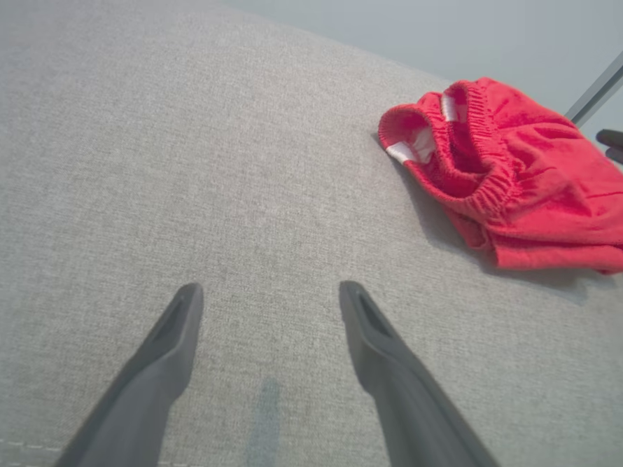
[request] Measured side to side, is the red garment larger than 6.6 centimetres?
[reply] Yes.
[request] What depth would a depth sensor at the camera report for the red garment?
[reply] 18.9 centimetres.
